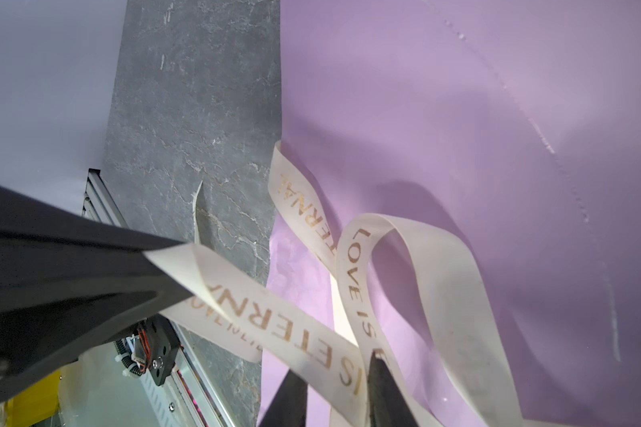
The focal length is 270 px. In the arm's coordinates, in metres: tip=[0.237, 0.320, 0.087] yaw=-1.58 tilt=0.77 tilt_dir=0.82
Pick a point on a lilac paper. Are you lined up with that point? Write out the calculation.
Lilac paper: at (471, 116)
Where the gripper would land if lowered straight down: (334, 374)
Error right in the image ≈ 0.038 m
Error up in the image ≈ 0.089 m
Image right, in the arm's axes = (cos(yaw), sin(yaw)) = (cos(-1.58), sin(-1.58)) = (-0.009, -1.000)
Image up, in the arm's axes = (-sin(yaw), cos(yaw)) = (1.000, -0.009)
Move = error right * image right + error up * image up = 0.038 * (-0.009, -1.000) + 0.089 * (1.000, -0.009) = (0.089, -0.039) m
Target = tip + move = (0.237, 0.320) + (0.089, -0.039) = (0.326, 0.281) m
Length of the move = sqrt(0.089^2 + (-0.039)^2) = 0.097 m
Lined up (within 0.02 m)? 0.097 >= 0.02, so no
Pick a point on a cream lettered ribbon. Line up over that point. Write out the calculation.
Cream lettered ribbon: at (326, 355)
Where the gripper would land if lowered straight down: (334, 374)
Error right in the image ≈ -0.002 m
Error up in the image ≈ 0.007 m
Image right, in the arm's axes = (cos(yaw), sin(yaw)) = (cos(-1.58), sin(-1.58)) = (-0.009, -1.000)
Image up, in the arm's axes = (-sin(yaw), cos(yaw)) = (1.000, -0.009)
Move = error right * image right + error up * image up = -0.002 * (-0.009, -1.000) + 0.007 * (1.000, -0.009) = (0.007, 0.002) m
Target = tip + move = (0.237, 0.320) + (0.007, 0.002) = (0.244, 0.322) m
Length of the move = sqrt(0.007^2 + 0.002^2) = 0.007 m
Lined up to begin with (within 0.02 m)? 0.007 < 0.02, so yes
